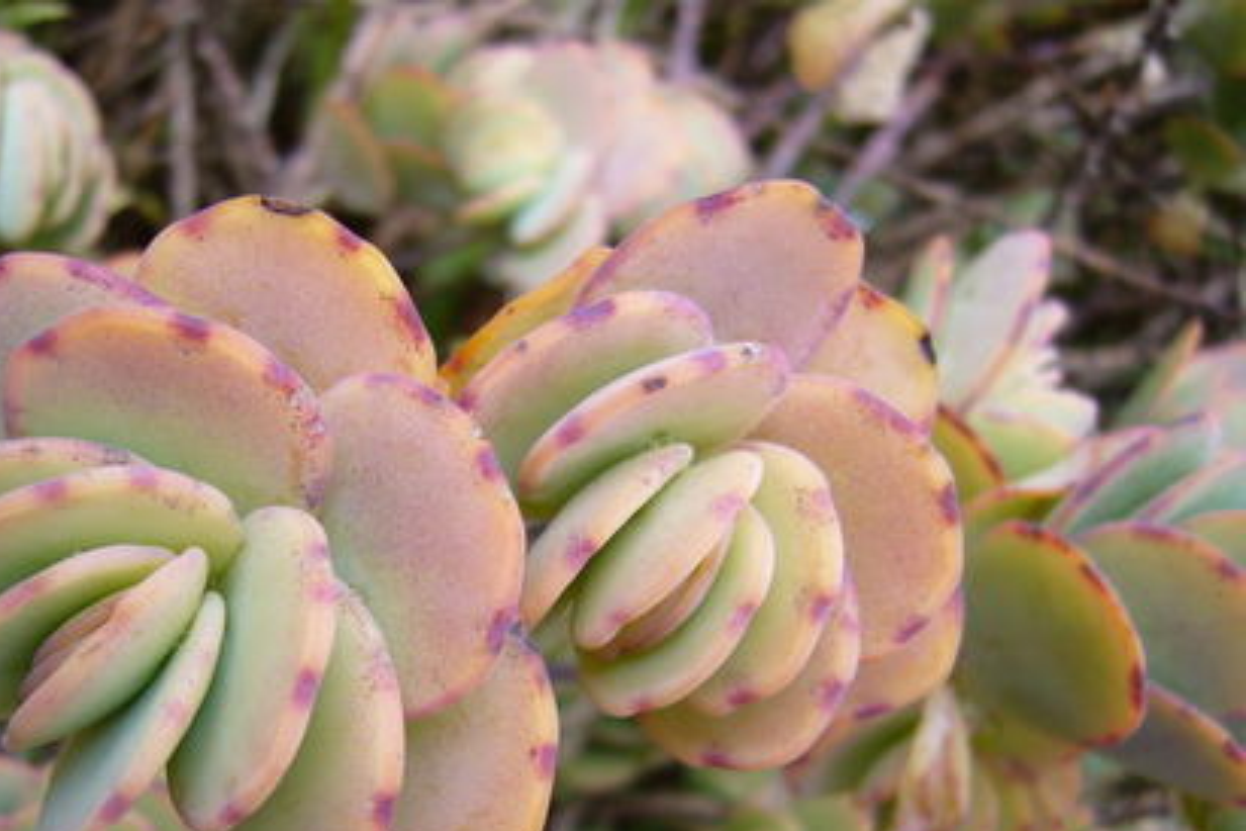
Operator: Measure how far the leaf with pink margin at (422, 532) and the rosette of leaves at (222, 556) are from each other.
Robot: 1.9cm.
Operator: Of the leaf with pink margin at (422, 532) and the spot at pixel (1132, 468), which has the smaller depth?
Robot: The leaf with pink margin at (422, 532).
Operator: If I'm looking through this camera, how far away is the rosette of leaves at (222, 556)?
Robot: 22.2cm.
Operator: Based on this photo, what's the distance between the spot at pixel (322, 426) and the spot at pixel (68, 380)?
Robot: 2.4cm.
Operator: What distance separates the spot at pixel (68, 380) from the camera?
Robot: 21.9cm.
